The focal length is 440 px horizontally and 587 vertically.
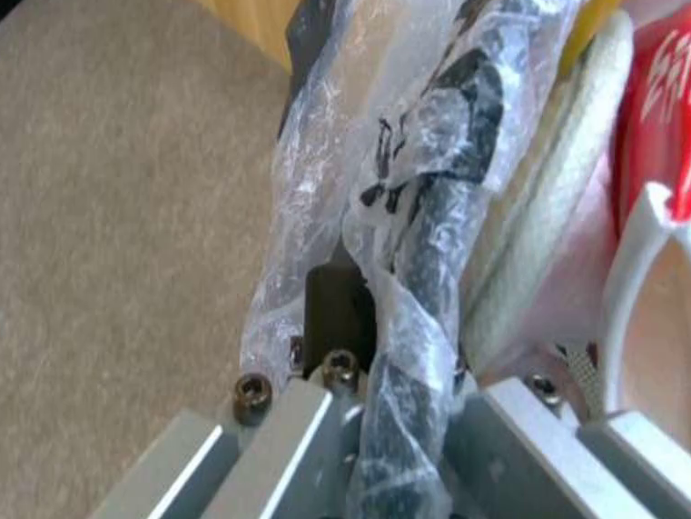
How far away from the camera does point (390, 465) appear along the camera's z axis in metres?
0.088

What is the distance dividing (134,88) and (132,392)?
284mm

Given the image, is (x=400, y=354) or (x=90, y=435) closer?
(x=400, y=354)

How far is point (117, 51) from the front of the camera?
21.29 inches

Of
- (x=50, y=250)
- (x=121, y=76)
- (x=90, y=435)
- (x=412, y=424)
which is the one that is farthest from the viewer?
(x=121, y=76)

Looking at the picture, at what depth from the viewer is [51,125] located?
50.3 centimetres

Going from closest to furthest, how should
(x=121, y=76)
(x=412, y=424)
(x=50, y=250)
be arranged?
(x=412, y=424)
(x=50, y=250)
(x=121, y=76)

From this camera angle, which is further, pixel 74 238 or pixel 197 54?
pixel 197 54

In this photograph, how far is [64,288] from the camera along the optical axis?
16.74 inches

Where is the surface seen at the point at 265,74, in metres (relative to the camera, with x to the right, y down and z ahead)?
(-0.095, -0.163, 0.518)

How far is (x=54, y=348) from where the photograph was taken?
402mm

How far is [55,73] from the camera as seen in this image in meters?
0.533

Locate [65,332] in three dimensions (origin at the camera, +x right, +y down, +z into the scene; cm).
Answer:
(-26.8, 5.2, 40.8)

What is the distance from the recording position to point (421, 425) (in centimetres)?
8.8

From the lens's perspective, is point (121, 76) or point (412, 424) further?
point (121, 76)

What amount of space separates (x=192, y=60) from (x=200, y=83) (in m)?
0.031

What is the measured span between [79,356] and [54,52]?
1.082 ft

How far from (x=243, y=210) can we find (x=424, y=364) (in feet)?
1.271

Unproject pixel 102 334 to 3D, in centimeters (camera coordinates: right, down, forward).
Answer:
(-23.1, 5.4, 40.7)

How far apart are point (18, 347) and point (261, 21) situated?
35.4 cm

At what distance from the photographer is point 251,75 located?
518 mm

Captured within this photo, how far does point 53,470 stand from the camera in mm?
363

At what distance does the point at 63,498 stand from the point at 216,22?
42.8cm
